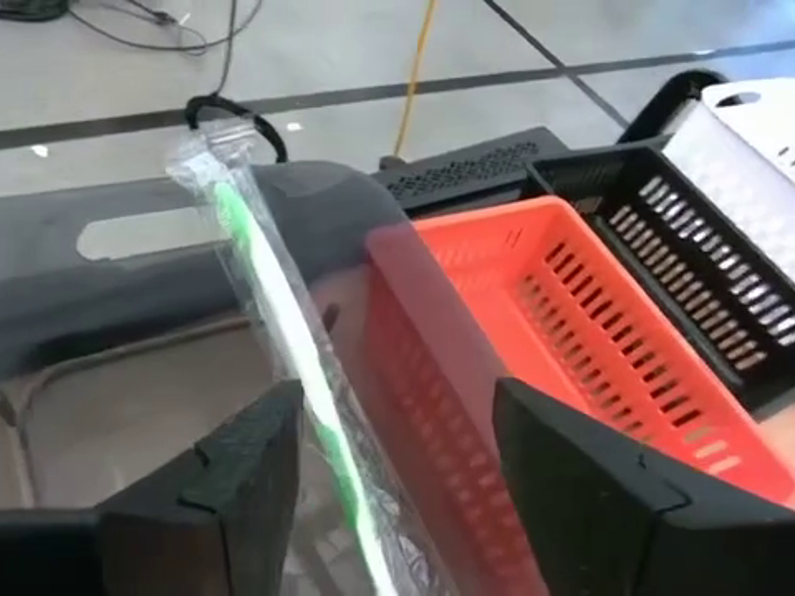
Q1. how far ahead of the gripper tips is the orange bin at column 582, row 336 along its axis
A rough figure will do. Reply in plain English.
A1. Approx. 14 cm.

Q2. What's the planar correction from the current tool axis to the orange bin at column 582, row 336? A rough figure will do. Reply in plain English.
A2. It's 10 cm to the right and 5 cm down in the gripper's frame.

